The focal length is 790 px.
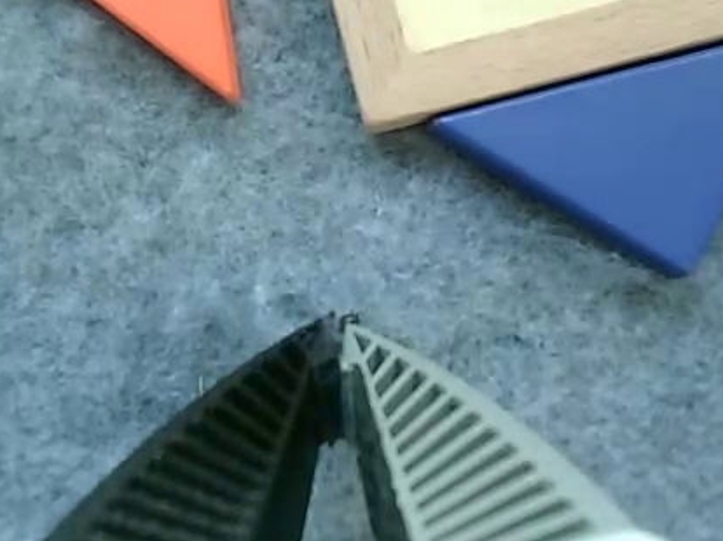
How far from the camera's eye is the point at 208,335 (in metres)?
0.13

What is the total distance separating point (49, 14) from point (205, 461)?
85mm

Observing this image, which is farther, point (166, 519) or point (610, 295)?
point (610, 295)

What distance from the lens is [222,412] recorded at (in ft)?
0.35

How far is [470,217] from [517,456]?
5.0cm

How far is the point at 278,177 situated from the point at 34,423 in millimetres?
58

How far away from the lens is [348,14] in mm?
125

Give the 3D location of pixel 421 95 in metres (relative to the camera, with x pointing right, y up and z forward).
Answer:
(0.010, 0.028, 0.124)

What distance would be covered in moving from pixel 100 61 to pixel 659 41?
0.304 ft

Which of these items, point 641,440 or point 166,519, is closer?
point 166,519

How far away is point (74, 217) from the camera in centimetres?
13.5

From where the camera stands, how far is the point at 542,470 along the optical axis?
0.293 ft

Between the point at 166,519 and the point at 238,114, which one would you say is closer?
the point at 166,519

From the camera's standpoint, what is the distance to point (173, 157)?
13.4 cm

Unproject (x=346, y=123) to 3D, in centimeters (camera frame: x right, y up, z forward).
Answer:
(-0.3, 2.5, 13.3)

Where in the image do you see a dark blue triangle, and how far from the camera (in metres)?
(638, 145), 0.121 metres

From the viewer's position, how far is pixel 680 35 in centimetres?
12.2

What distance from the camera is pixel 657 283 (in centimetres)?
13.0
